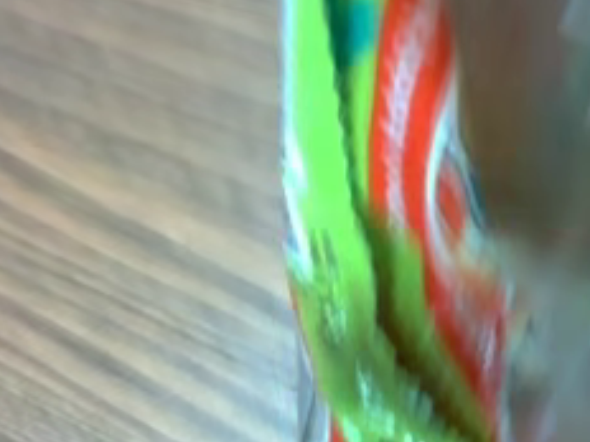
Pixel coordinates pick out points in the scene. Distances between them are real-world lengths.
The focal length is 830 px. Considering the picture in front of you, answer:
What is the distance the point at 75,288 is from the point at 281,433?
4.9cm

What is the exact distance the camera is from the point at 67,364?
17.5 cm

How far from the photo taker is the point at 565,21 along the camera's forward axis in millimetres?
107

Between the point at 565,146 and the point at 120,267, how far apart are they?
0.291 ft

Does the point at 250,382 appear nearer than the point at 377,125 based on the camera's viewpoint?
No

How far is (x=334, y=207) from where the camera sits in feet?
0.324

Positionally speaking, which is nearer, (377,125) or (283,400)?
(377,125)

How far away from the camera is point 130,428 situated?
6.80 inches

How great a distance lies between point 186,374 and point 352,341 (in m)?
0.069

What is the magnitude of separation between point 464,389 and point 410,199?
2.6cm

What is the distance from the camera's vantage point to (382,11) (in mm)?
99

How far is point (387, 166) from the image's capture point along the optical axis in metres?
0.098

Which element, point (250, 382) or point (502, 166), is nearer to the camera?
point (502, 166)

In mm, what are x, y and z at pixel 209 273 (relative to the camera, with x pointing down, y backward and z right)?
(10, -152, -15)

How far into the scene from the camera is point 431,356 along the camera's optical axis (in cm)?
10.1

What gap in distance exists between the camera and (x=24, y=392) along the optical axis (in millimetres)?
183

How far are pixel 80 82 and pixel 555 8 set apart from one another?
0.083 m

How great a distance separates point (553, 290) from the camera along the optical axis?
109mm

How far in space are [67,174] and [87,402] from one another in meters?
0.049

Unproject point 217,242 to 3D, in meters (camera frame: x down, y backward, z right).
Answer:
(0.004, -0.149, -0.013)

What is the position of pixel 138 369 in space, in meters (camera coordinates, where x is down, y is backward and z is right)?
(0.029, -0.166, -0.030)
